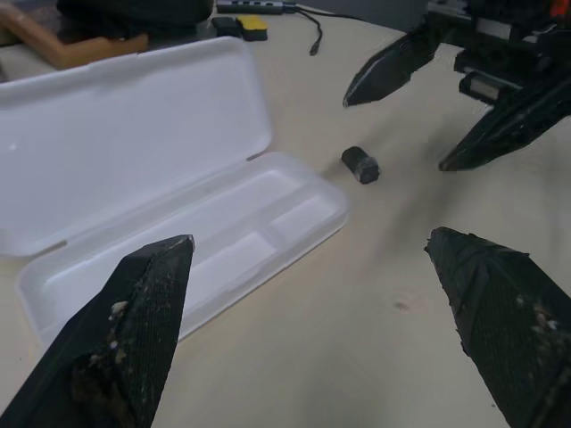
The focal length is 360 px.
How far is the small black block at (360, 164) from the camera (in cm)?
28.8
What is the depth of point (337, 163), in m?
0.312
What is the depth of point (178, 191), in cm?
26.8
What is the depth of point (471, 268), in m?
0.081
